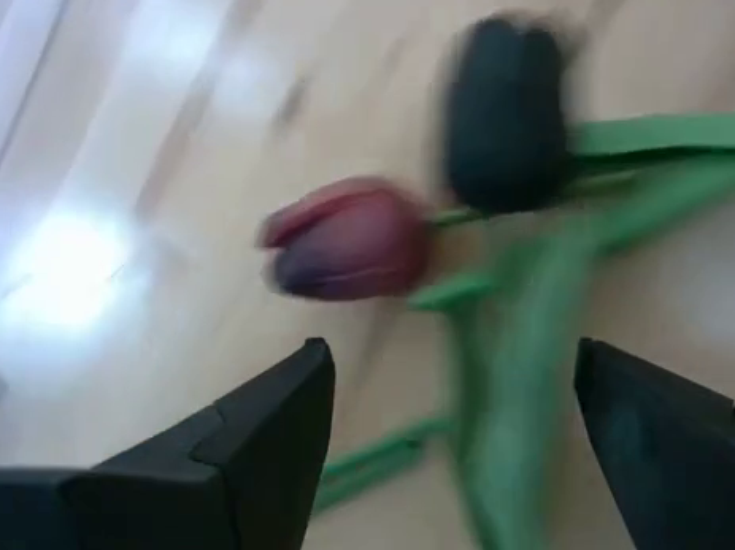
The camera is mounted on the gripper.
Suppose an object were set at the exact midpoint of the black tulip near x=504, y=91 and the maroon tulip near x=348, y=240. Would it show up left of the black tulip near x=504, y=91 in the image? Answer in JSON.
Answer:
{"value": "yes"}
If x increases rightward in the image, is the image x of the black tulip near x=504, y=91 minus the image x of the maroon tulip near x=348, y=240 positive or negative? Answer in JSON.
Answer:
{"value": "positive"}
